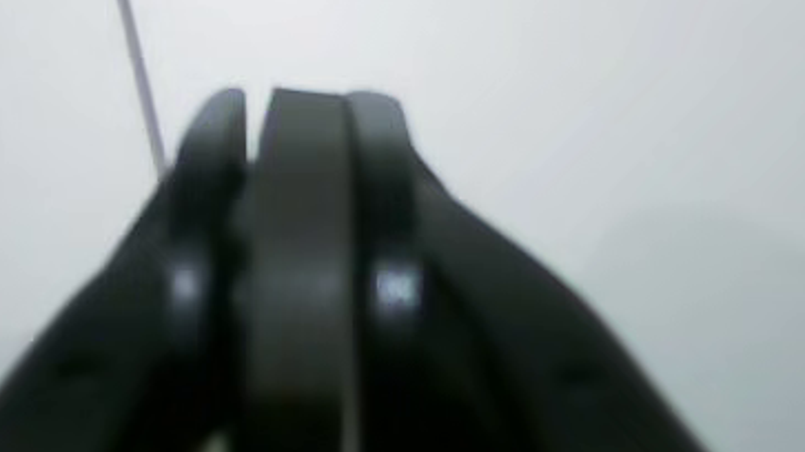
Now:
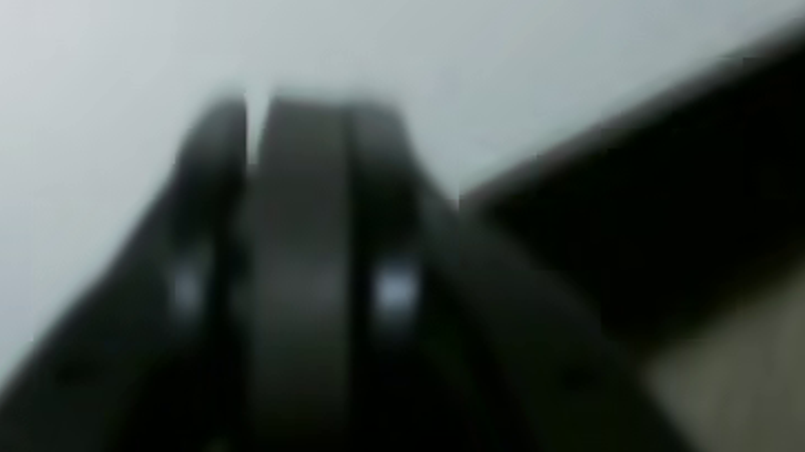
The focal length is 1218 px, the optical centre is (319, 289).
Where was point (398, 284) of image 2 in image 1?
on the gripper
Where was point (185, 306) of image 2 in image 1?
on the gripper
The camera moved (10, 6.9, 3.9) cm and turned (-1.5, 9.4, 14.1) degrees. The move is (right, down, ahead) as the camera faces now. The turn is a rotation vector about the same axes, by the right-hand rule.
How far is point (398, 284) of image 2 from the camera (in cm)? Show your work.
Match in image 1: it moves with the camera, so can't triangulate
Estimated depth ≈ 9.6 cm
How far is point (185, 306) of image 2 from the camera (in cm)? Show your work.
Match in image 1: it moves with the camera, so can't triangulate
Estimated depth ≈ 9.1 cm
